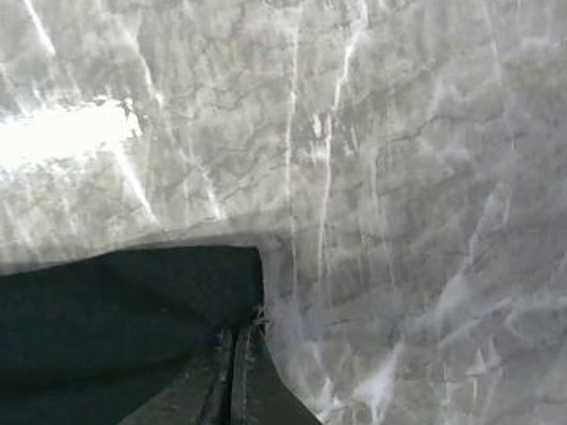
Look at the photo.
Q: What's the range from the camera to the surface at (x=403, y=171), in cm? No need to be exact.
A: 14
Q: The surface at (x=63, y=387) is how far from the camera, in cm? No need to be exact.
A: 16
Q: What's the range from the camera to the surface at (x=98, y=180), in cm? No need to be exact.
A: 15
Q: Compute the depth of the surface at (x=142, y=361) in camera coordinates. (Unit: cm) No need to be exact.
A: 16
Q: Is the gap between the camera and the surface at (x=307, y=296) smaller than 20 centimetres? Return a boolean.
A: True
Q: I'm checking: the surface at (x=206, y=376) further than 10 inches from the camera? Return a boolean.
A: False
